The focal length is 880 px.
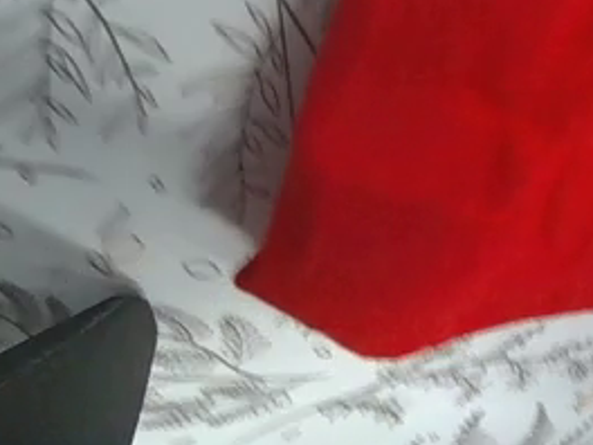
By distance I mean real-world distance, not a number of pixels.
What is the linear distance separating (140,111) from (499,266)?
7.8cm

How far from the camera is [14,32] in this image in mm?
107

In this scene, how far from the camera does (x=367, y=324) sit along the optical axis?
159mm

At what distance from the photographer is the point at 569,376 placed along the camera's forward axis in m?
0.266

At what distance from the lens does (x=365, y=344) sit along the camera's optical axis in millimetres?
164

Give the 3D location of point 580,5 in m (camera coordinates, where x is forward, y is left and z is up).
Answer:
(0.127, -0.043, 0.033)

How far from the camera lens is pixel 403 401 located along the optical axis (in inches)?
8.98

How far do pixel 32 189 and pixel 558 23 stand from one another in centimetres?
7.9

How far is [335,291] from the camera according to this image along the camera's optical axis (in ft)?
0.494

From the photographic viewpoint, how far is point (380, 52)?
0.123 meters

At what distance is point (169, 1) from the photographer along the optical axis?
0.112 metres

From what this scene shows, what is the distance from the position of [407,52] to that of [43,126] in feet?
0.164

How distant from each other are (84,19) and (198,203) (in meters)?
0.040

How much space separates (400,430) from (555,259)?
8.0 cm

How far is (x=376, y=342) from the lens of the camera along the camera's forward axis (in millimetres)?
164

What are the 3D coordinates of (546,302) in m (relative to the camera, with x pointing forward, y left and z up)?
(0.199, -0.058, -0.019)

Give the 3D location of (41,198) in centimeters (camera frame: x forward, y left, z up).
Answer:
(12.8, 3.5, 0.3)
